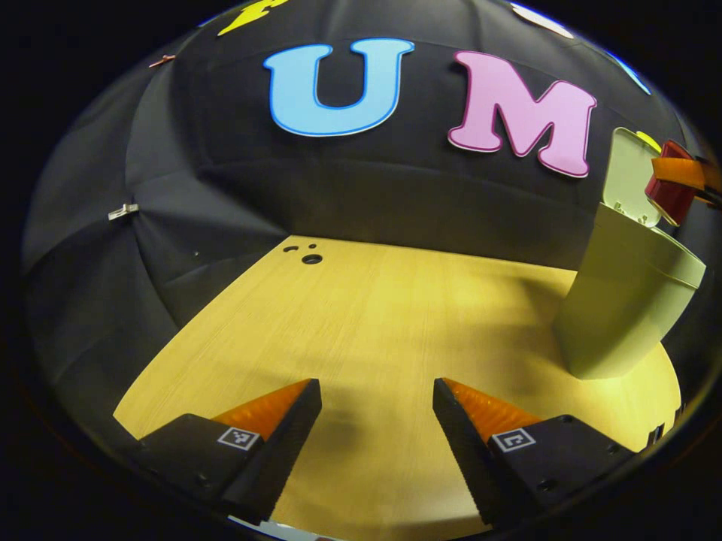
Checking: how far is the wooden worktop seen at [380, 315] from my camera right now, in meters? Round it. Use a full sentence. From where the picture was taken, the wooden worktop seen at [380, 315] is about 0.44 meters away.
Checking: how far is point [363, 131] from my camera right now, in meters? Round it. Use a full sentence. From where the picture was taken, point [363, 131] is about 0.46 meters away.
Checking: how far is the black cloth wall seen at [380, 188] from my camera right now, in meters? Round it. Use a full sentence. From where the picture was taken, the black cloth wall seen at [380, 188] is about 0.56 meters away.
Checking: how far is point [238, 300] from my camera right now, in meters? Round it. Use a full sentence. From where the picture was taken, point [238, 300] is about 0.48 meters away.
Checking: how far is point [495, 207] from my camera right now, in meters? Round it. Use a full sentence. From where the picture was taken, point [495, 207] is about 0.51 meters away.
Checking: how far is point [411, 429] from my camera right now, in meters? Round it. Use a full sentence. From where the picture was taken, point [411, 429] is about 0.23 meters away.
